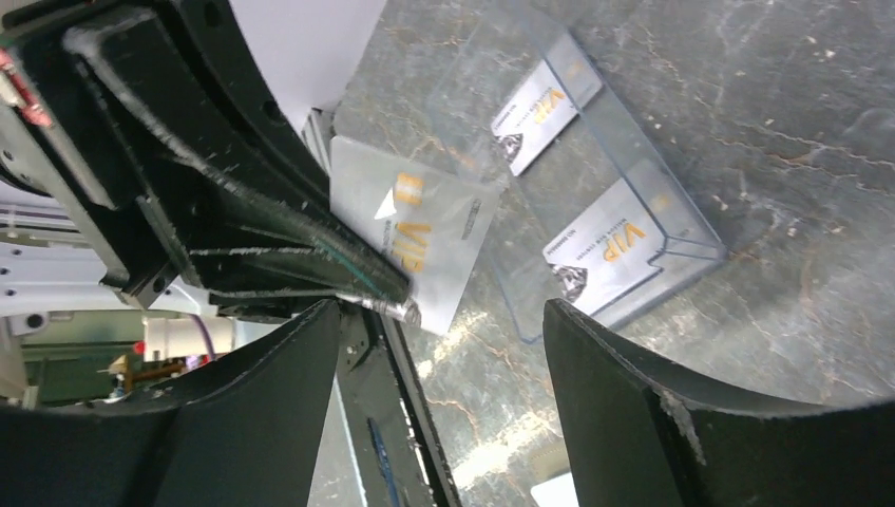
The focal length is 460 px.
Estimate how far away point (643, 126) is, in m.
0.264
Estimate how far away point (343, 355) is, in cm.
53.5
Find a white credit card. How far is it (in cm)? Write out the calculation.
Position in the image: (538, 111)
Edges: (500, 149), (586, 57)
Apparent span = sqrt((586 - 500)^2 + (149 - 57)^2) = 126 px
Physical span: about 8.8 cm
Depth = focal length * physical span / apparent span = 460 * 8.8 / 126 = 32.1 cm
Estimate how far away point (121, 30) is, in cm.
11.3
